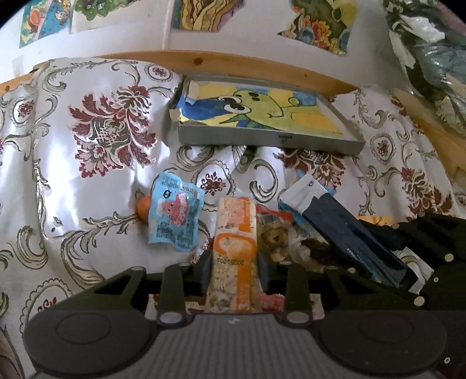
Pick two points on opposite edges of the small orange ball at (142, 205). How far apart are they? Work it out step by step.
True size ≈ 2.9 cm
Edge pixels: (140, 220), (145, 195)
Apparent size = sqrt((145 - 140)^2 + (220 - 195)^2) = 25 px
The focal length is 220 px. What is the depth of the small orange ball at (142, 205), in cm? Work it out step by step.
Distance = focal length * true size / apparent size = 220 * 2.9 / 25 = 25.5 cm
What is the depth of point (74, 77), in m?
0.25
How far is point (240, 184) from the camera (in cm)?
29.5
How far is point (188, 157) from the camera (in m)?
0.32
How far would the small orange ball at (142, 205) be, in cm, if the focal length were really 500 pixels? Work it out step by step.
Distance = focal length * true size / apparent size = 500 * 2.9 / 25 = 58.0 cm
